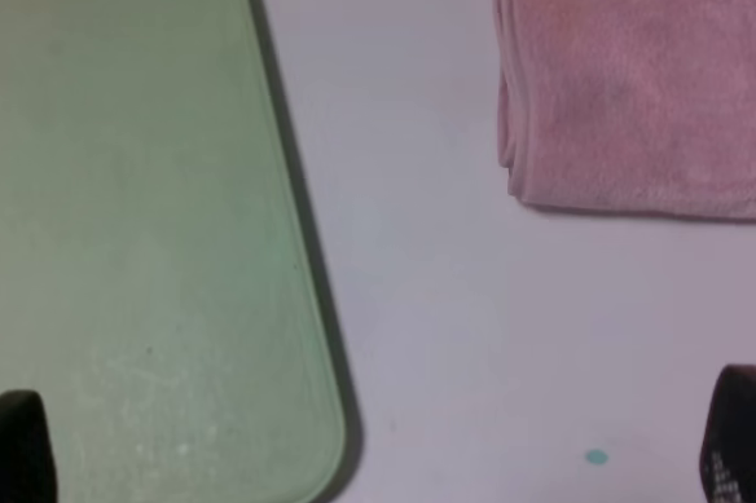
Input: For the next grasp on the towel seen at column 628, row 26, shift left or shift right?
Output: From what I can see, right.
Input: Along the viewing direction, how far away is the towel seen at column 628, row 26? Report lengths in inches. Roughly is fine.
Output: Maybe 14 in.
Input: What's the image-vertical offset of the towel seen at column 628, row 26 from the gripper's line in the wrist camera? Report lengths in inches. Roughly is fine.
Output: 1 in up relative to the gripper axis.
